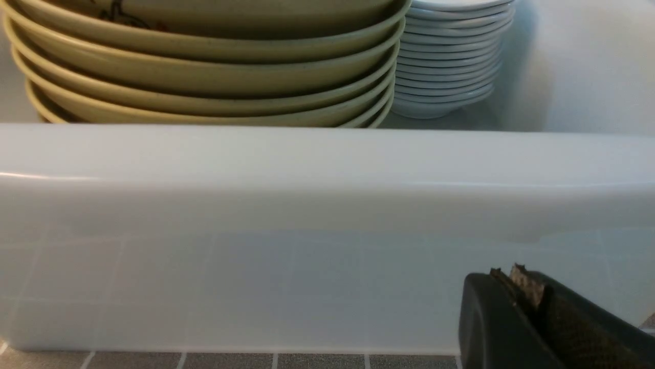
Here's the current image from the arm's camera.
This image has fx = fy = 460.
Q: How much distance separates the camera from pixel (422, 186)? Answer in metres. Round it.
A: About 0.12 metres.
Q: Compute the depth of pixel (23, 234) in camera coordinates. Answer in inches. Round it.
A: The camera is 5 inches from pixel (23, 234).
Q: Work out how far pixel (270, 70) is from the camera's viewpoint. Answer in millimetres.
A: About 189 millimetres from the camera.
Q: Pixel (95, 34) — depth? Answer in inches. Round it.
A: Roughly 7 inches.
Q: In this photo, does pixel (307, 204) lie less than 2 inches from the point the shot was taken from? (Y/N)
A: N.
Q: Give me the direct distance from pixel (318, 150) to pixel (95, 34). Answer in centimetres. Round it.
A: roughly 11 centimetres
